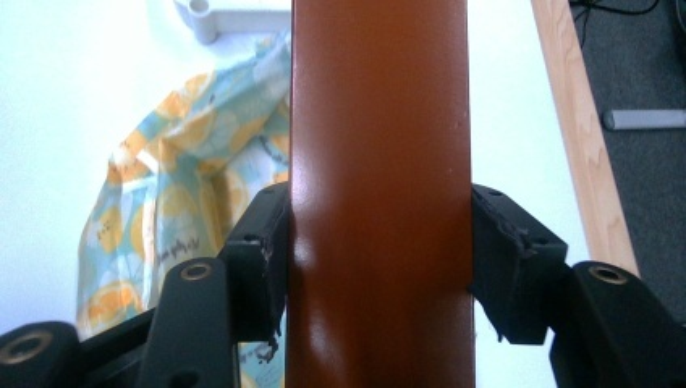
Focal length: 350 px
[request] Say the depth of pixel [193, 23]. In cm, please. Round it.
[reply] about 25 centimetres
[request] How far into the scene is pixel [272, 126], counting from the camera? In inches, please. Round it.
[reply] about 11 inches
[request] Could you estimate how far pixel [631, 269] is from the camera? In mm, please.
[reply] about 390 millimetres
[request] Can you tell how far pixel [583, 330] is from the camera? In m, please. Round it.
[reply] about 0.06 metres
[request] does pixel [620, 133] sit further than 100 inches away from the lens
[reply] no
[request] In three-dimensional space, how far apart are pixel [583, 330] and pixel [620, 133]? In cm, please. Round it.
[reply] about 152 centimetres
